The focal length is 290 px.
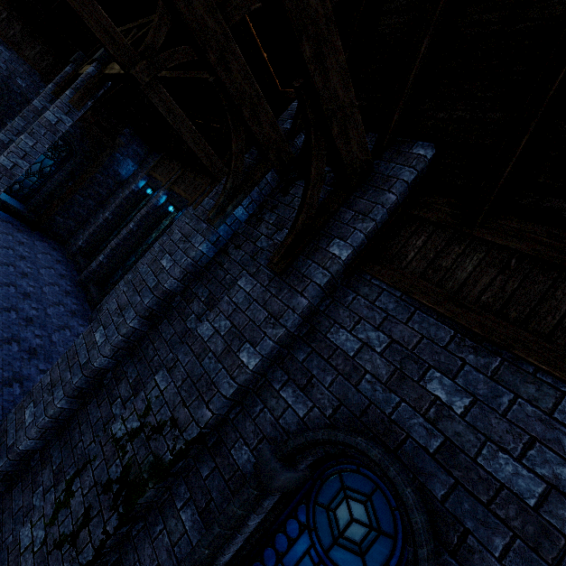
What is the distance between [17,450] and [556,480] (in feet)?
19.6

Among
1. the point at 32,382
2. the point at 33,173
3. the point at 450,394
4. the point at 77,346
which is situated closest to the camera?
the point at 450,394

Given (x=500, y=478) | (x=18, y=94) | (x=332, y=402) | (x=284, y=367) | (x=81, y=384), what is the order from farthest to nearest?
(x=18, y=94), (x=81, y=384), (x=284, y=367), (x=332, y=402), (x=500, y=478)

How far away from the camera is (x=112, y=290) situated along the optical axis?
459 inches

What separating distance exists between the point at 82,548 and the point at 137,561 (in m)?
0.55

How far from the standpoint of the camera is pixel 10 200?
1357cm

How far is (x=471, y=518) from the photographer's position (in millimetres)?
1924

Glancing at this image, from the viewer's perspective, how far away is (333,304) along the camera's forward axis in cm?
315

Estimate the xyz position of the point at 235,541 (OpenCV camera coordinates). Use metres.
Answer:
(-0.41, 2.21, 2.47)

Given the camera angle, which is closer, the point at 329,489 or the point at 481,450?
the point at 481,450

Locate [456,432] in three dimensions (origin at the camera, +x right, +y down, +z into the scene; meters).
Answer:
(1.31, 1.13, 2.17)

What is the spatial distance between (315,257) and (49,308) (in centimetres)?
1053

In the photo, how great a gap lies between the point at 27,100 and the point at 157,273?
14268 millimetres

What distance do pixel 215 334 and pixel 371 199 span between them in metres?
2.35

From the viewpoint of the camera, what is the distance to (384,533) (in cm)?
243

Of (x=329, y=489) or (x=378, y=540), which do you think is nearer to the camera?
(x=378, y=540)

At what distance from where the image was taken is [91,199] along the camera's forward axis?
51.0ft

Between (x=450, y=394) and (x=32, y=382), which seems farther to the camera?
(x=32, y=382)

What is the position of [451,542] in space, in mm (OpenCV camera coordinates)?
(1128, 1731, 1914)

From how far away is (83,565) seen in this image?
2778 mm

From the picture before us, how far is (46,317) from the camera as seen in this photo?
362 inches

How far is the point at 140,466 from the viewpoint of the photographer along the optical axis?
9.74ft

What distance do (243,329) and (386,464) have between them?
71.3 inches
